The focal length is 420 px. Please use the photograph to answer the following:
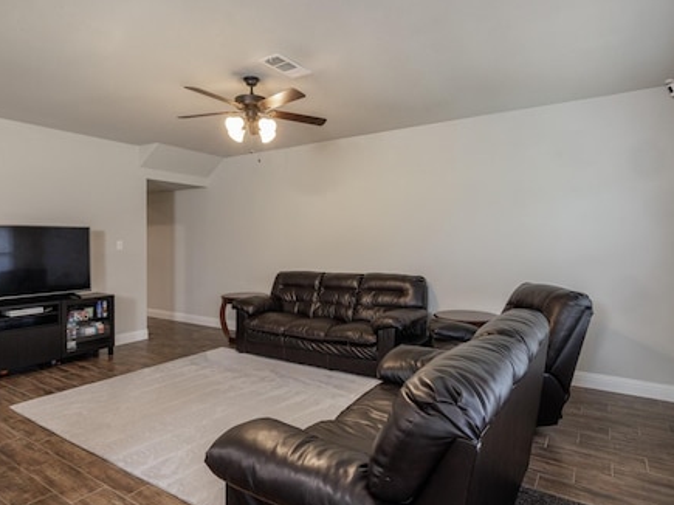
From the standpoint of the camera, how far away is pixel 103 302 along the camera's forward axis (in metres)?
4.86

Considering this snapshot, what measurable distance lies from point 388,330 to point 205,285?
377cm

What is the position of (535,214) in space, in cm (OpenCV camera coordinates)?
(194, -37, 405)

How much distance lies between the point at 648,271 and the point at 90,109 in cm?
535

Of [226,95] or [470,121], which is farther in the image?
[470,121]

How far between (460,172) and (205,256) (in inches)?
166

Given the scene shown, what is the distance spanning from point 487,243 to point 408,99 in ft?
5.47

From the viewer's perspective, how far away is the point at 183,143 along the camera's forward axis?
5.45 meters

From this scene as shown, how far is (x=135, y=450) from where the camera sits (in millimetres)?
2650

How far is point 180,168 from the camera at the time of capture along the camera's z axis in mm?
6105

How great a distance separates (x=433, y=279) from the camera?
15.4 feet

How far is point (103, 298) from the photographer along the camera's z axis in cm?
485

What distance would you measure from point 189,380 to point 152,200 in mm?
4636

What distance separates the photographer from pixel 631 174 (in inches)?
143

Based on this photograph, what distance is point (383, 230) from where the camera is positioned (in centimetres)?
502

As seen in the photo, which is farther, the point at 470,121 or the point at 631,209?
the point at 470,121

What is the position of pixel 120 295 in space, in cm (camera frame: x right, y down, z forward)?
(-285, 56, 551)

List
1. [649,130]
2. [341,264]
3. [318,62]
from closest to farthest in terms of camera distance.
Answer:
[318,62]
[649,130]
[341,264]

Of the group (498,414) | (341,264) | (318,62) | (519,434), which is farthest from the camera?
(341,264)

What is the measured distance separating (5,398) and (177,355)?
162cm

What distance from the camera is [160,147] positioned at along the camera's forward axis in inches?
216

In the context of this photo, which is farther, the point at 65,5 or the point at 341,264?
the point at 341,264

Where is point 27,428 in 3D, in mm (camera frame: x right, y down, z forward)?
(-2193, 1245, 2971)
